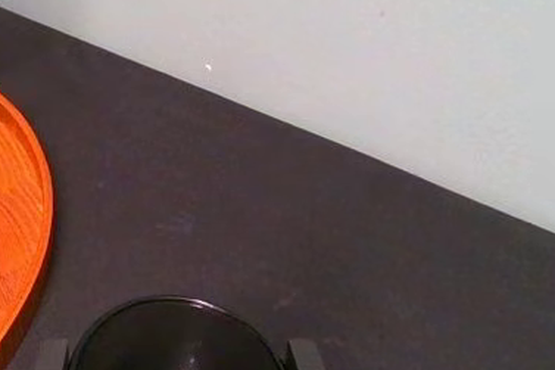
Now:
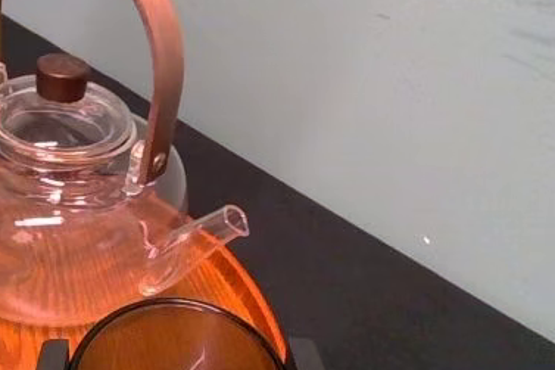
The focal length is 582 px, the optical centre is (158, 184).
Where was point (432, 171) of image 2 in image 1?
out of view
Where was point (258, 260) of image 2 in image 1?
[41, 104]
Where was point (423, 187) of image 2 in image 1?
[194, 14]
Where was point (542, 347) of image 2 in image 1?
[306, 139]
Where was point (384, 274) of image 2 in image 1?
[167, 102]
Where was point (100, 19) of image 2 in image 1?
out of view
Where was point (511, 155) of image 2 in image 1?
out of view
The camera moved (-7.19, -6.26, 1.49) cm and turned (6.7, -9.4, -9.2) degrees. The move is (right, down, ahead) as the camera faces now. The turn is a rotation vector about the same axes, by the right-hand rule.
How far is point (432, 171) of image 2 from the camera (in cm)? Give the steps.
In image 1: out of view, so can't triangulate
Depth by eye: about 38.1 cm
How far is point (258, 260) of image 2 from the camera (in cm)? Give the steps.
In image 1: (41, 104)
Lens distortion: small
Without the rotation = (41, 104) rotated by (-6.7, 9.4, 9.2) degrees = (147, 164)
Disparity in x = 147 - 258 = -111 px
Pixels from centre = 147 - 158 = -11 px
Depth = (focal length * move right - pixels from centre * move ahead) / disparity = (582 * (-7.19) - (-11) * 1.49) / (-111) = (-4184.58 - (-16.39)) / (-111) = -4168.19 / (-111) = 37.6 cm
